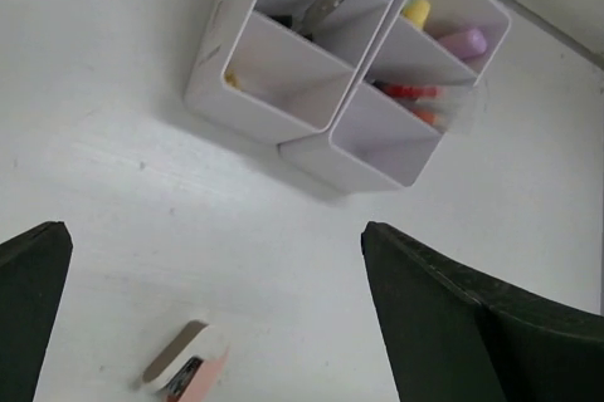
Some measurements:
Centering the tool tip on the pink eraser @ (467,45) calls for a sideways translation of 0.191 m right.
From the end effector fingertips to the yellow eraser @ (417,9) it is 0.293 m.
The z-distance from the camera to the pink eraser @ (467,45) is 0.388 m.
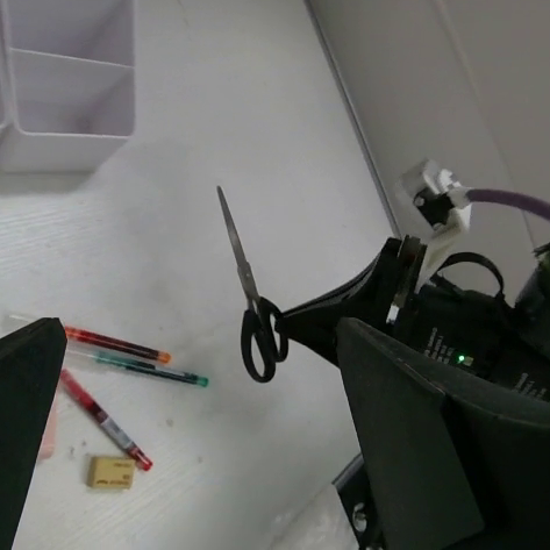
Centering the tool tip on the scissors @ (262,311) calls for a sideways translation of 0.042 m right.
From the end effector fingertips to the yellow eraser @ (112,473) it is 0.253 m.
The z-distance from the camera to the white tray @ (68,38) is 0.362 m.
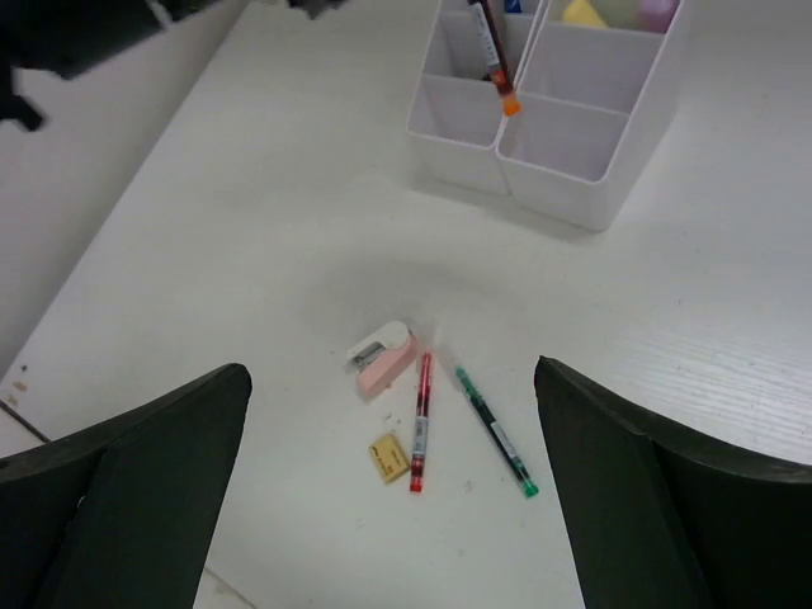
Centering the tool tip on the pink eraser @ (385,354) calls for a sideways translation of 0.014 m left.
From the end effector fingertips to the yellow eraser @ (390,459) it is 0.271 m.
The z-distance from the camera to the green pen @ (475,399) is 0.398 m.
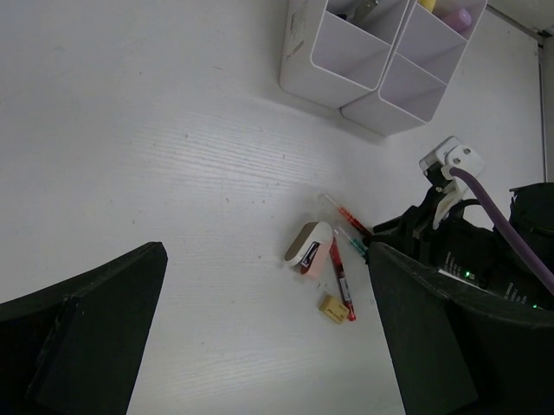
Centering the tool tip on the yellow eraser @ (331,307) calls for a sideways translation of 0.070 m right.
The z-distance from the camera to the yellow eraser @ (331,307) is 0.410 m.
